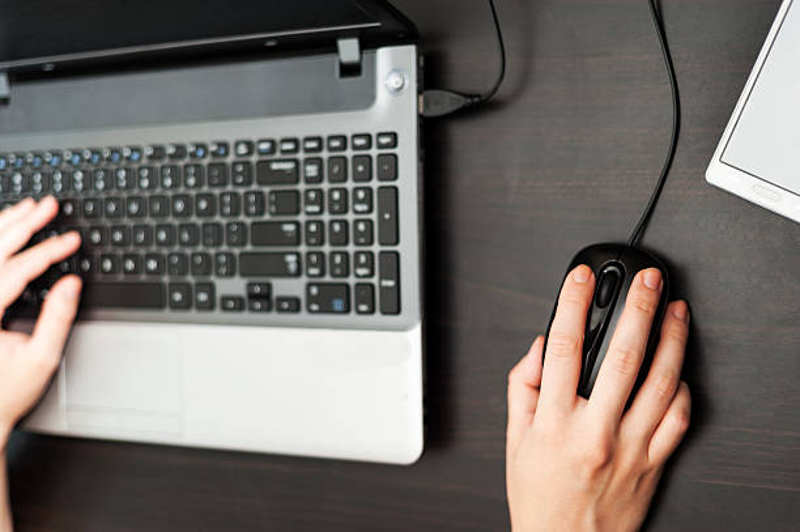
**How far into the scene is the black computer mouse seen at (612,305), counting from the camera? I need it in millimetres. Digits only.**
456

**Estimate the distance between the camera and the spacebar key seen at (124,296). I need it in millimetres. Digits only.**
539

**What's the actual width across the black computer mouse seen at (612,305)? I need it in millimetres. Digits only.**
65

